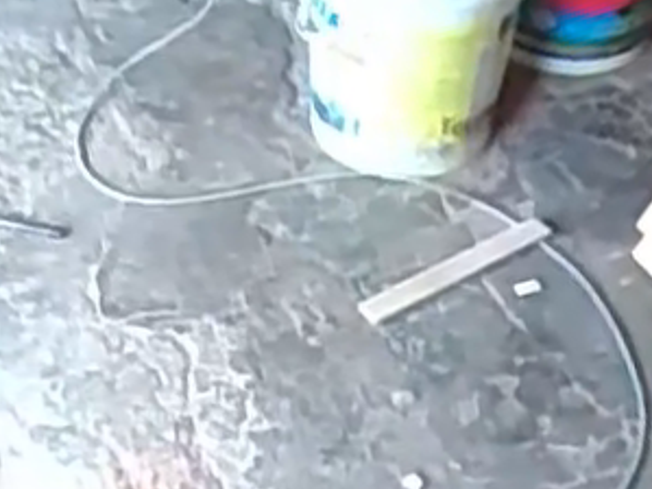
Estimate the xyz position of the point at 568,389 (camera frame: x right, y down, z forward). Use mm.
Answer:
(298, 179, 1774)

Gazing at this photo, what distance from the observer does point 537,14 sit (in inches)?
85.85

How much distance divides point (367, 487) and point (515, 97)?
862 millimetres

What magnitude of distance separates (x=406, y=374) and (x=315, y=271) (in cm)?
20.1

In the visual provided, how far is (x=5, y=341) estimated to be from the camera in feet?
5.78

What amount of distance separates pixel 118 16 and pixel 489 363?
873 mm

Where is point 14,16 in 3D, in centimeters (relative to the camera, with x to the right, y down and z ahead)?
(-48.9, -35.7, 225.0)

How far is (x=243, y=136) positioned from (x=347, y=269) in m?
0.29

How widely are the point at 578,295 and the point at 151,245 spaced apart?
564 mm

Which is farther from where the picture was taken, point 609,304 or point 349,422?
point 609,304

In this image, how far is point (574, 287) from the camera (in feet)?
6.21

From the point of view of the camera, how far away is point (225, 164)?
202.6 centimetres

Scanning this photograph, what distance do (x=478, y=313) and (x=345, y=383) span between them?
20.8 cm

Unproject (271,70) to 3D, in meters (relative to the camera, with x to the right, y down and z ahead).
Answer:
(-0.086, -0.270, 2.255)

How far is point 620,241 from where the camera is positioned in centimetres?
197.4

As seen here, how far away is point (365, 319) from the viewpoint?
1845 mm

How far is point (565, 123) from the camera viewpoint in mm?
2142

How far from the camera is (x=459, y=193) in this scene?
200.6 cm

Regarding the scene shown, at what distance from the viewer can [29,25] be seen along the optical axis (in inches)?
87.54

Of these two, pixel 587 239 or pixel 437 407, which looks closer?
pixel 437 407
